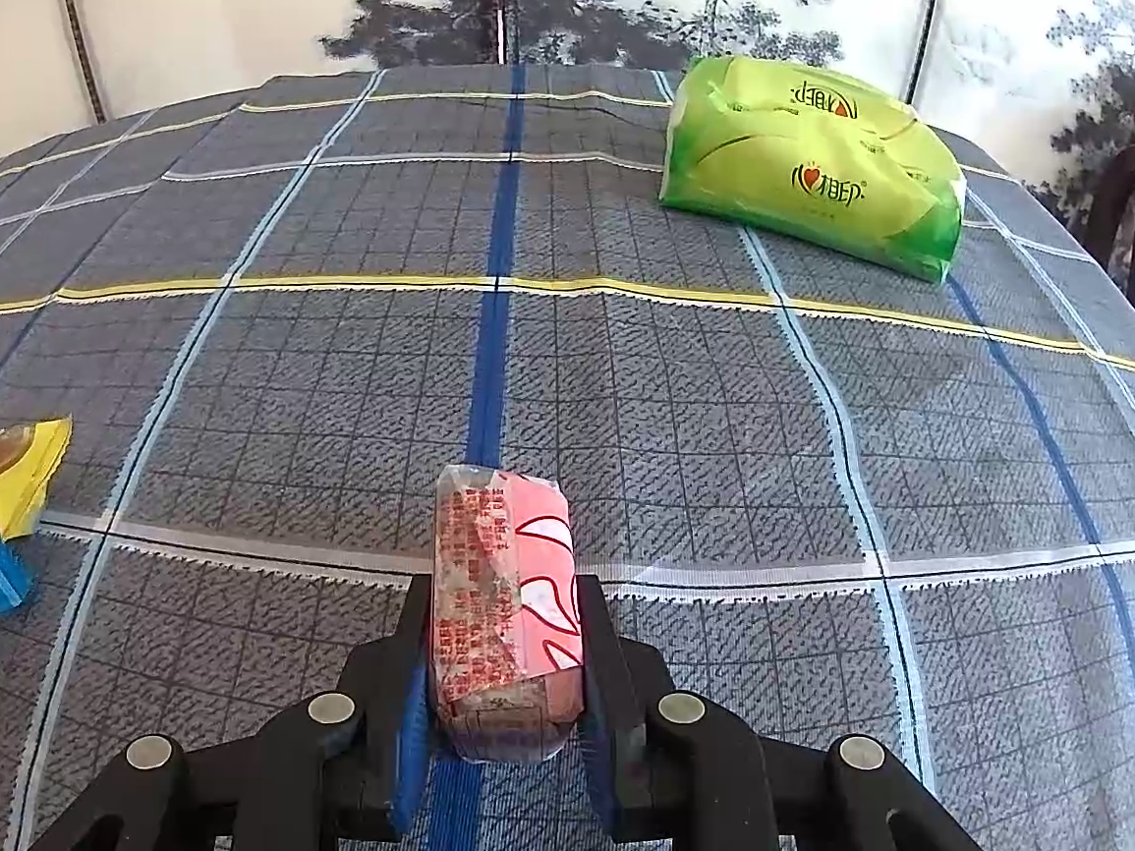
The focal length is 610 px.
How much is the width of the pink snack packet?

approx. 2.4 cm

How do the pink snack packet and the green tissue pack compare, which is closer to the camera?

the pink snack packet

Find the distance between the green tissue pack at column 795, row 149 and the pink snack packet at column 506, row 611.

approx. 20.9 cm

